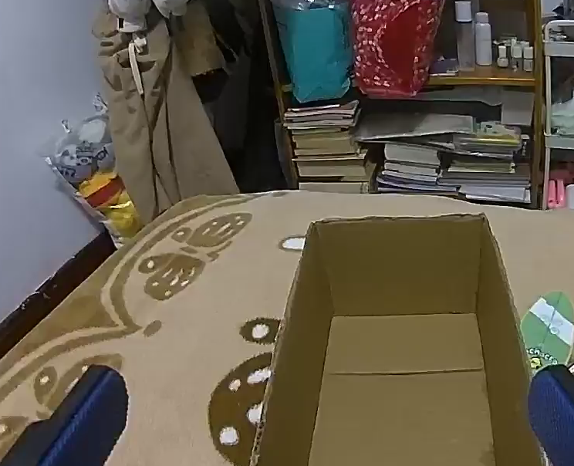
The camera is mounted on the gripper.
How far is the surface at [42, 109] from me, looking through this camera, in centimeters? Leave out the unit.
121.3
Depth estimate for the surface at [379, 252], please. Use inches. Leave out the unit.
15.6
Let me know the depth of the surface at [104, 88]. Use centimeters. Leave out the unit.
123.3
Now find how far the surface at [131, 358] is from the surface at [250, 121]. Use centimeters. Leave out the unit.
105.6
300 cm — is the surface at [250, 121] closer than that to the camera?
yes
